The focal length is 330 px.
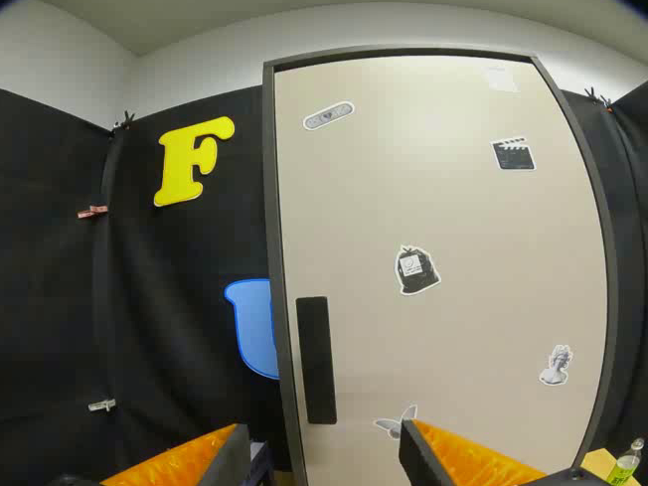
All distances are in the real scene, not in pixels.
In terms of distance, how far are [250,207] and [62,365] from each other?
786mm

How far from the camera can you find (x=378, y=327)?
1.065 feet

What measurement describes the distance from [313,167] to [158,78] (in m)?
1.205

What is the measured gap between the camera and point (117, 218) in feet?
2.925

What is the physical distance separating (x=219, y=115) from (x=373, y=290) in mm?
841

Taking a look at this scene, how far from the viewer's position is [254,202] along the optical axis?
2.823ft

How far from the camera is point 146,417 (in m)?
0.822

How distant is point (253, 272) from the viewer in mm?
851

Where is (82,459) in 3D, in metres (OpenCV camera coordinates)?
(-0.778, 0.728, 0.576)

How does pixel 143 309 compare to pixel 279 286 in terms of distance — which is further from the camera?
pixel 143 309

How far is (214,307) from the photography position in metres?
0.857

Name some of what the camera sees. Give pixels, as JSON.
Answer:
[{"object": "small green bottle", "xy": [625, 465]}]

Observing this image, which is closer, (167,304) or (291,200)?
(291,200)

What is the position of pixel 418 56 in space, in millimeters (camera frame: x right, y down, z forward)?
(126, -301, 364)

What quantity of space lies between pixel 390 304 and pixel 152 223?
2.705 ft

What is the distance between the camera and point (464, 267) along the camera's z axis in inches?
12.54

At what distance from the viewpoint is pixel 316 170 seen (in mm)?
360
